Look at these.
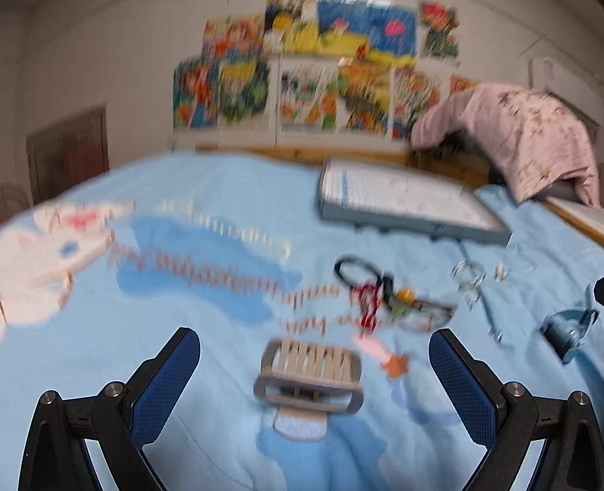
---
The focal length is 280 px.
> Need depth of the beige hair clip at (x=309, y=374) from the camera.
13.3 centimetres.
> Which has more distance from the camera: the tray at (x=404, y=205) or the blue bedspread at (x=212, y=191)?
The tray, I'd say.
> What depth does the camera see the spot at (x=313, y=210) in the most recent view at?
44.2 centimetres, roughly.
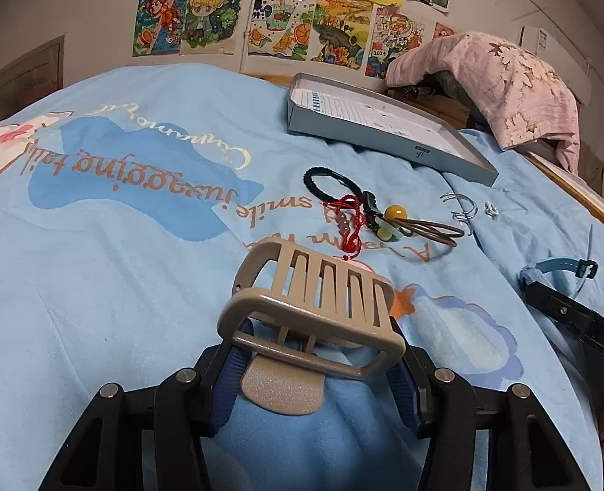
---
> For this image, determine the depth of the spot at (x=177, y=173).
I'd estimate 19.9 centimetres.
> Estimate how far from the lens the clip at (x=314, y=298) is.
Close to 7.7 centimetres.
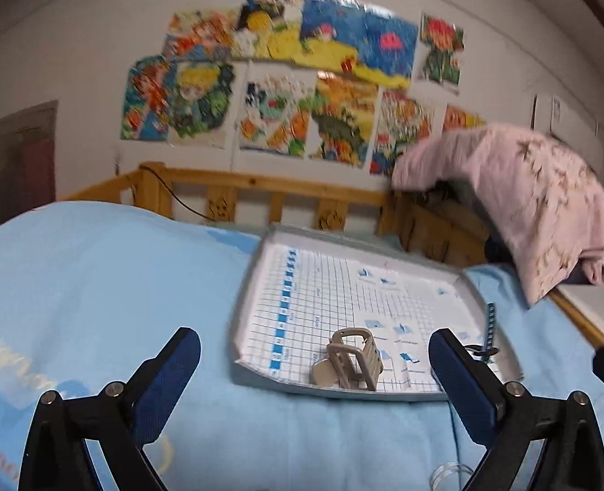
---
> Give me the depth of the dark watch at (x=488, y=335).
The dark watch at (x=488, y=335) sits about 21.9 centimetres away.
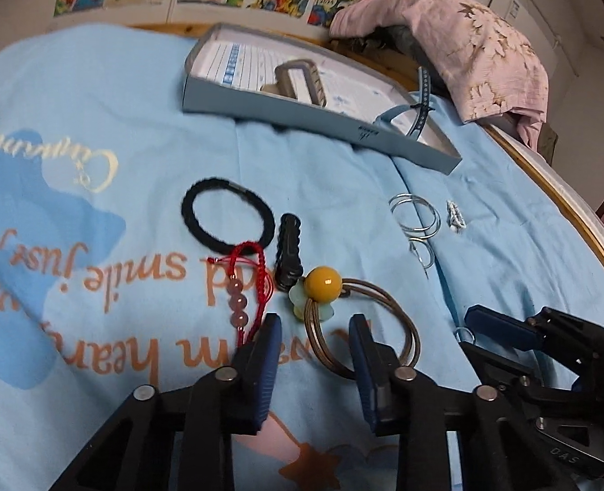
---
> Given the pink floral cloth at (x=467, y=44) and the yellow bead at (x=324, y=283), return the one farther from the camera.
The pink floral cloth is more distant.
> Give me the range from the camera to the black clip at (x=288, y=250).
It's about 15.4 centimetres away.
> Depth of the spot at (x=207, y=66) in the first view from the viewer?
Approximately 108.7 centimetres.
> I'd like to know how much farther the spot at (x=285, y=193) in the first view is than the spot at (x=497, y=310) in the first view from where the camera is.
It's 21.8 centimetres deeper.
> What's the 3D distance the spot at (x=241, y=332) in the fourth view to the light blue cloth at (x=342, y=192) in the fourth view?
Looks like 13.5 centimetres.
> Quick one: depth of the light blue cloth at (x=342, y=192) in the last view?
Maybe 20.8 centimetres.
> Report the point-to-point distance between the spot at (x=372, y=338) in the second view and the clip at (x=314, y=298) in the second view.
The distance is about 2.0 centimetres.
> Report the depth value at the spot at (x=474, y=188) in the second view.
Close to 33.2 centimetres.
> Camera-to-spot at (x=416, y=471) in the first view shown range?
Roughly 10.2 centimetres from the viewpoint.
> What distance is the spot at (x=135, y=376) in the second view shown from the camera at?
Approximately 8.5 centimetres.
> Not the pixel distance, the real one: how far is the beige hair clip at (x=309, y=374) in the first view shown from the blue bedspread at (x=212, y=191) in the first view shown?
Approximately 33.3 centimetres.
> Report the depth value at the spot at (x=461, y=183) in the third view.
63.8 centimetres from the camera.
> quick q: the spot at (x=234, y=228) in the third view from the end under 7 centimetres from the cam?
no
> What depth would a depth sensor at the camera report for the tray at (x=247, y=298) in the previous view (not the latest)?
Maybe 29.5 centimetres.
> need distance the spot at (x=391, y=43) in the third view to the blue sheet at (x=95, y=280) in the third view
Just about 125.6 centimetres.
